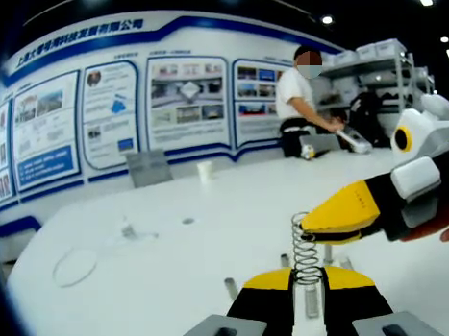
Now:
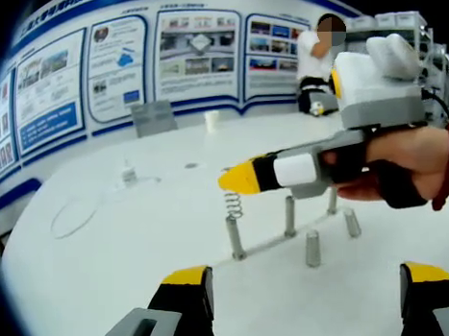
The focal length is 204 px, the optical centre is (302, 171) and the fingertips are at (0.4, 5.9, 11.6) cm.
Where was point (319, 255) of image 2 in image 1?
[318, 307]
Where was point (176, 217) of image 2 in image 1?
[177, 274]
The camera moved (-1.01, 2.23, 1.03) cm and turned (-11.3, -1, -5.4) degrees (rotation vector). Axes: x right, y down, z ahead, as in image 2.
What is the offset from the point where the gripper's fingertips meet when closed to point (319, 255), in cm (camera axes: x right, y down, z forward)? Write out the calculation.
Same point in image 1: (318, 307)
Lens distortion: too large to triangulate
Depth by eye: about 22.7 cm
Right of the camera: about 2.0 cm
Down from the camera: about 9.9 cm
Offset = (right, down, depth) - fingertips = (2.0, 9.9, 22.7) - (0.4, 5.9, 11.6) = (1.6, 4.0, 11.1) cm
Between the fingers? no
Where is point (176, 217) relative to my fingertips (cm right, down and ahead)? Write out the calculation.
Same point in image 1: (177, 274)
Lens distortion: too large to triangulate
Depth by eye: about 27.8 cm
Right of the camera: about -20.3 cm
Down from the camera: about 7.4 cm
Offset = (right, down, depth) - fingertips = (-20.3, 7.4, 27.8) - (0.4, 5.9, 11.6) = (-20.7, 1.5, 16.2) cm
Between the fingers? no
